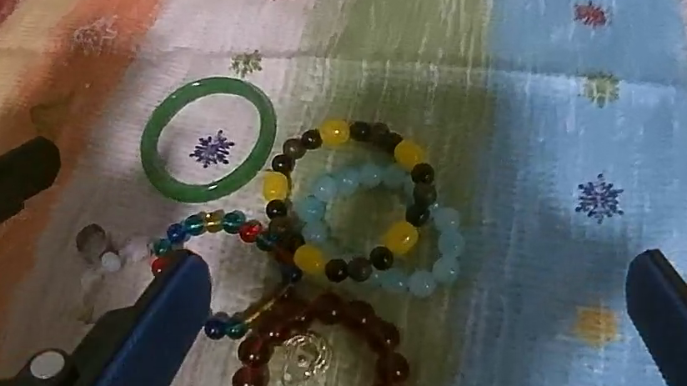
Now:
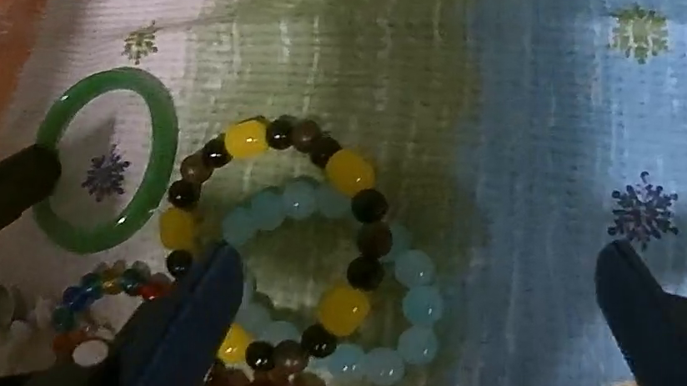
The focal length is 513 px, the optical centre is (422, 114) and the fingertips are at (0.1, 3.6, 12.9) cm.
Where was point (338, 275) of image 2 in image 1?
[396, 219]
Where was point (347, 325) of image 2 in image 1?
[401, 248]
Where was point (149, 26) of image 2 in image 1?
[253, 52]
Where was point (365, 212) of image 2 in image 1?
[420, 177]
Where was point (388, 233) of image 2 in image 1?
[434, 192]
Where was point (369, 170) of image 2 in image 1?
[424, 153]
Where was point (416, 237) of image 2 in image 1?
[449, 201]
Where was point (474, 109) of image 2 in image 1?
[489, 127]
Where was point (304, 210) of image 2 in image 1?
[373, 181]
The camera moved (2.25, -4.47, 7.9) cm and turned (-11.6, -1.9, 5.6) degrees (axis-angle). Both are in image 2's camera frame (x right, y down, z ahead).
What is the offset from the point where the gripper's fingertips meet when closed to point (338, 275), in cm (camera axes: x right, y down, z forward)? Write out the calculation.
In image 1: (396, 219)
Lens distortion: small
With the camera's turn undone = (396, 219) rotated by (11.6, 1.9, -5.6) degrees = (419, 115)
Parallax in y = 115 - 275 = -160 px
Pixels from centre = 115 - 114 = 1 px
Depth = (focal length * move down - pixels from centre * move ahead) / parallax = (513 * (-4.47) - 1 * 7.9) / (-160) = (-2293.11 - 7.9) / (-160) = -2301.01 / (-160) = 14.4 cm
Right of the camera: about -2.4 cm
Down from the camera: about 4.7 cm
From the fingertips = (right, down, depth) - fingertips = (-2.4, 4.7, 14.4) - (0.1, 3.6, 12.9) = (-2.5, 1.1, 1.5) cm
If I closed now, would that point be between the fingertips? maybe
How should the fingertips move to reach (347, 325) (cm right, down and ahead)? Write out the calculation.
In image 1: (401, 248)
Lens distortion: significant, but it mostly cancels in the depth
With the camera's turn undone = (401, 248) rotated by (11.6, 1.9, -5.6) degrees = (426, 142)
Parallax in y = 142 - 325 = -183 px
Pixels from centre = 142 - 114 = 28 px
Depth = (focal length * move down - pixels from centre * move ahead) / parallax = (513 * (-4.47) - 28 * 7.9) / (-183) = (-2293.11 - 221.2) / (-183) = -2514.31 / (-183) = 13.7 cm
Right of the camera: about -2.1 cm
Down from the camera: about 6.0 cm
From the fingertips = (right, down, depth) - fingertips = (-2.1, 6.0, 13.7) - (0.1, 3.6, 12.9) = (-2.2, 2.4, 0.8) cm
If I closed now, would that point be between the fingertips? no
